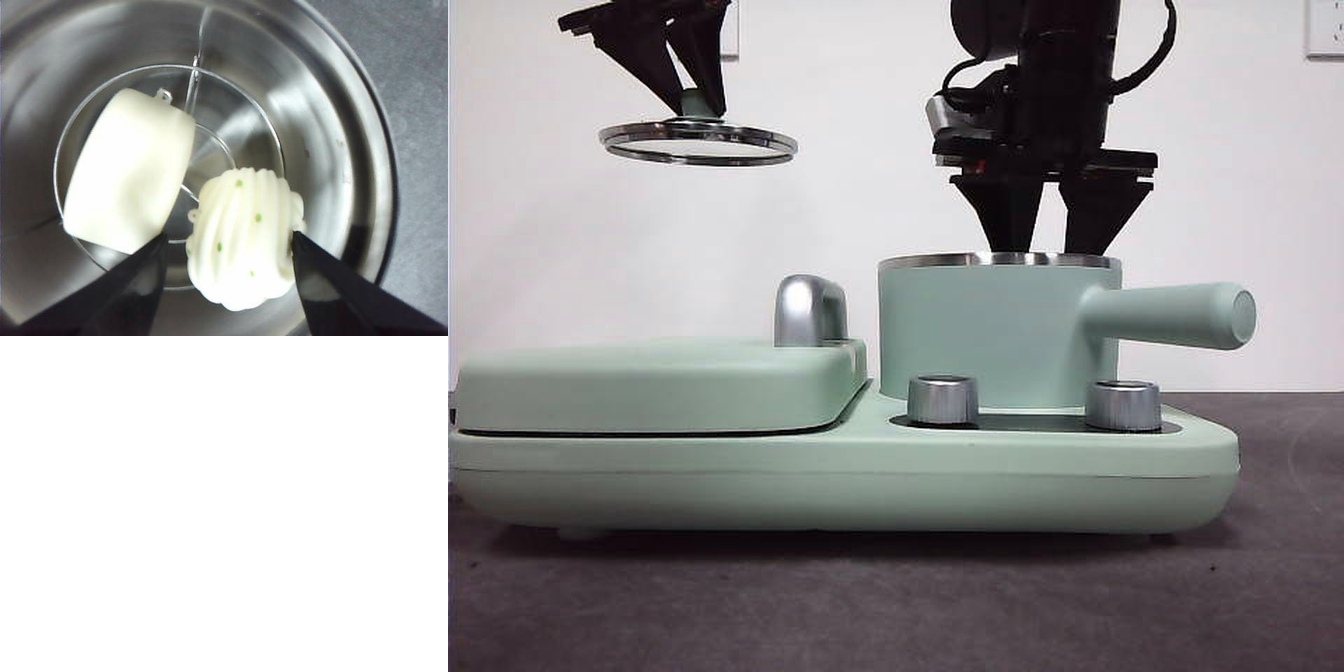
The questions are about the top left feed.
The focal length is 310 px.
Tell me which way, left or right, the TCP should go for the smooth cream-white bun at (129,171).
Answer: left
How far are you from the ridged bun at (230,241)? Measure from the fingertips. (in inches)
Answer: 0.1 in
